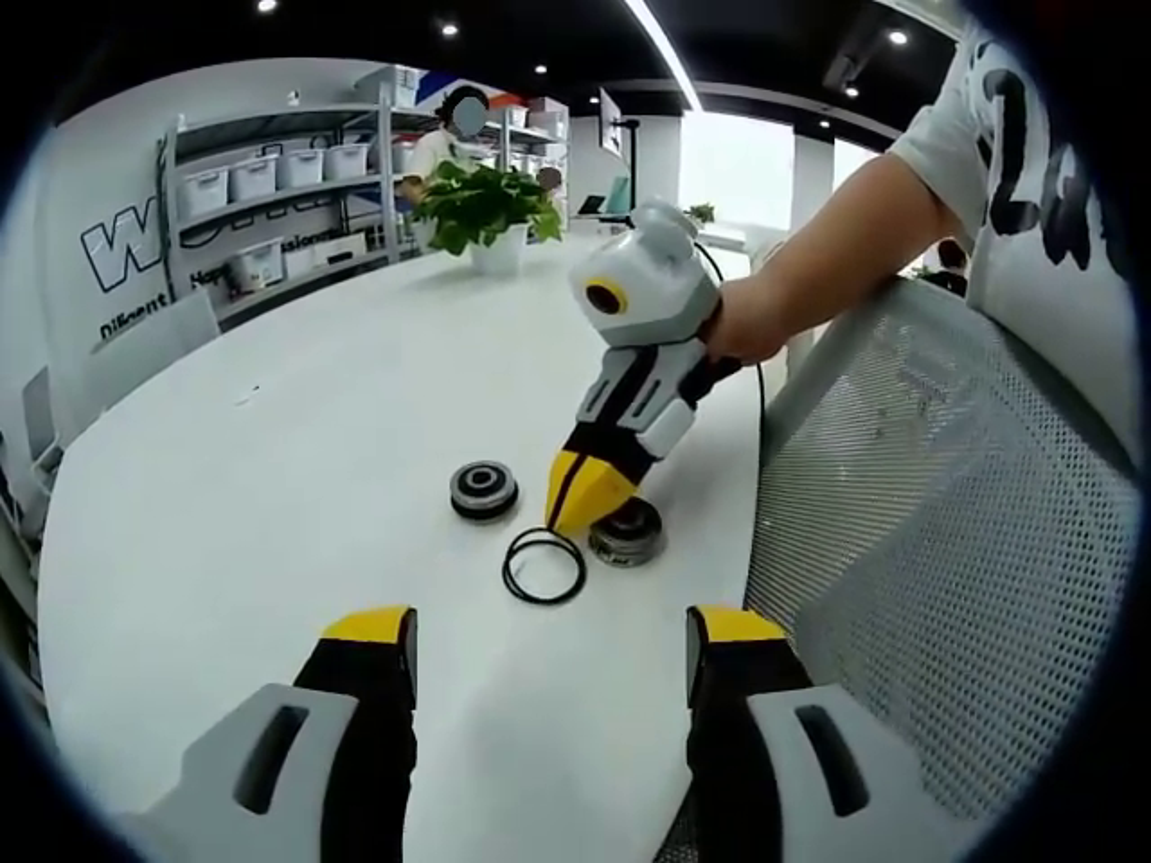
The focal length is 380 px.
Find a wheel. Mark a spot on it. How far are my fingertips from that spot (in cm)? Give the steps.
Where the fingertips would meet: pixel (581, 615), depth ~ 11.6 cm
Wheel: pixel (482, 491), depth ~ 22.6 cm
Ahead = object depth - fingertip depth = 22.6 - 11.6 = 11.0 cm
Right of the fingertips ~ -5.7 cm
Down from the fingertips ~ -2.6 cm
Straight-line distance = sqrt(ahead**2 + right**2 + down**2) = sqrt(11.0**2 + (-5.7)**2 + (-2.6)**2) = 12.7 cm
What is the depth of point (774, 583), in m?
0.234
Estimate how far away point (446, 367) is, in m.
0.417
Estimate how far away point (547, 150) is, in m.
3.650
